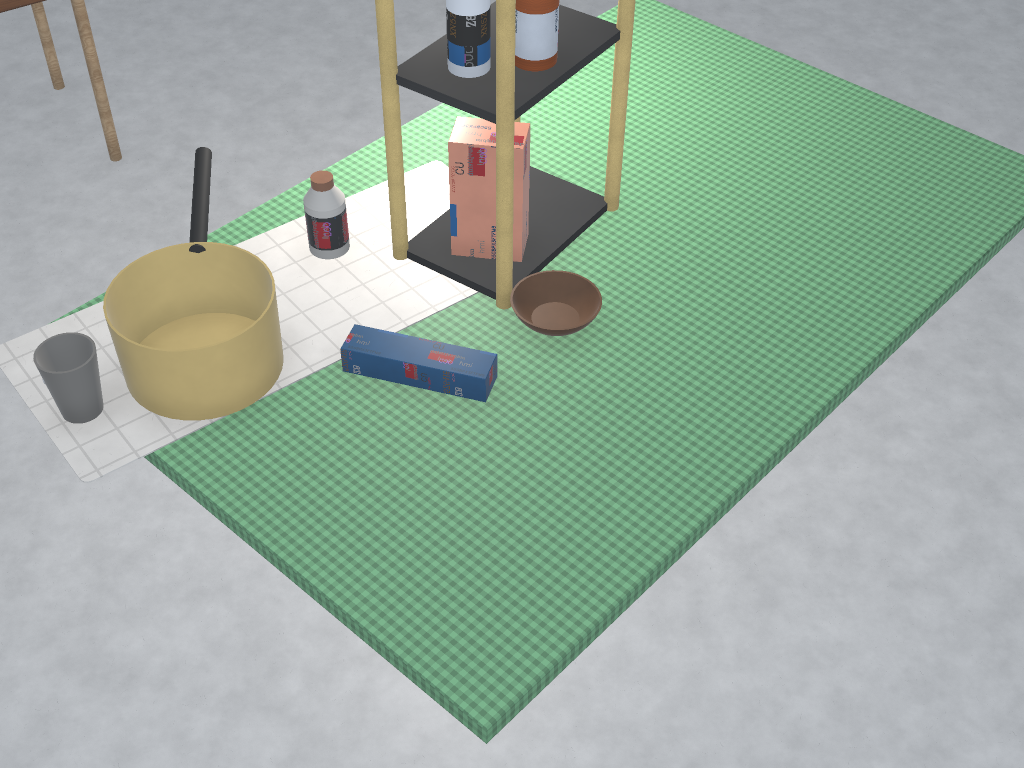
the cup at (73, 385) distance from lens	148cm
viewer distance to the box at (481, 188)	166cm
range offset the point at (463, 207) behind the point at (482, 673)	40cm
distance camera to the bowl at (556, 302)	169cm
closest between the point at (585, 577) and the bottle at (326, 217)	The point at (585, 577)
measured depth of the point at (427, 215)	183cm
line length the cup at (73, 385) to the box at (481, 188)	56cm
